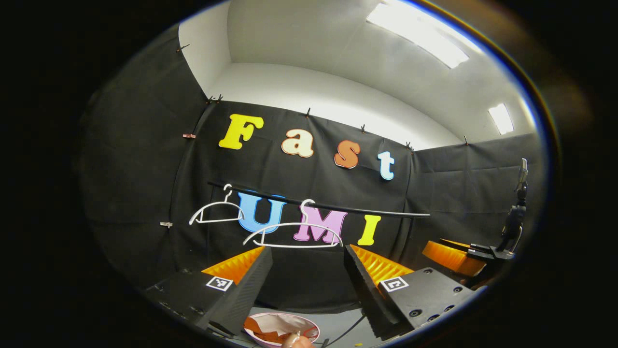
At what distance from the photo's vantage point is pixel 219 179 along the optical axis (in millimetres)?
932

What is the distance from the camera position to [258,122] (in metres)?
1.066

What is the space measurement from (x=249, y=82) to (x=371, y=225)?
7.724 feet

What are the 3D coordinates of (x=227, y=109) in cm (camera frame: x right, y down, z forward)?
(-67.1, -62.5, 104.5)

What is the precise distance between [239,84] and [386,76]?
6.765ft

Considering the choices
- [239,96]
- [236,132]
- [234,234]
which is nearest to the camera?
[234,234]

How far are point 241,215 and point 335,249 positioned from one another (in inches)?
26.88

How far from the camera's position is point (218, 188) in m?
0.903

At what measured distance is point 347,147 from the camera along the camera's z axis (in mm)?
1135

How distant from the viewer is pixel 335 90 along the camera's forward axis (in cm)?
175.1

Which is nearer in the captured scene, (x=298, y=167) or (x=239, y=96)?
(x=298, y=167)

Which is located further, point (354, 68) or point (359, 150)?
point (354, 68)

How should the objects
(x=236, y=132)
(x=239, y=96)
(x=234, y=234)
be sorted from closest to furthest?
(x=234, y=234)
(x=236, y=132)
(x=239, y=96)

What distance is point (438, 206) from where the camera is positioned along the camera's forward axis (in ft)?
2.399

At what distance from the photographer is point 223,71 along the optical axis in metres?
1.605

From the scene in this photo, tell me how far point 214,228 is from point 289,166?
723 millimetres

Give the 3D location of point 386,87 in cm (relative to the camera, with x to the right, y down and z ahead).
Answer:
(117.4, -152.2, 173.7)

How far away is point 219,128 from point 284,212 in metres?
0.856

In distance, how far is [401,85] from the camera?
61.64 inches

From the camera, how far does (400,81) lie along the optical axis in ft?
4.930

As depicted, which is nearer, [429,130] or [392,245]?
[392,245]

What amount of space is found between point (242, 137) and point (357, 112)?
4.542 feet

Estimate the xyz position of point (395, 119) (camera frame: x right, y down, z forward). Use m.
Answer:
(1.152, -0.858, 1.678)
